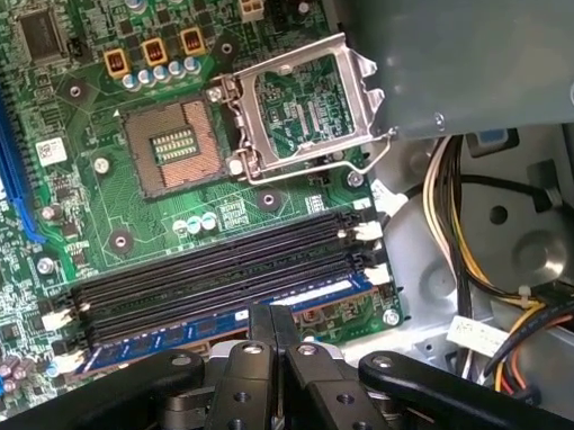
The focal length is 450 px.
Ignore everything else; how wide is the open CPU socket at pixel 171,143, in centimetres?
4.0
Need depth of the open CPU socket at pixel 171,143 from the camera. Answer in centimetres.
21.3
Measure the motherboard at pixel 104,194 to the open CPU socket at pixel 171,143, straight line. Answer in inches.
1.6
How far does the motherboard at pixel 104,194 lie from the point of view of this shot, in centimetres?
21.5
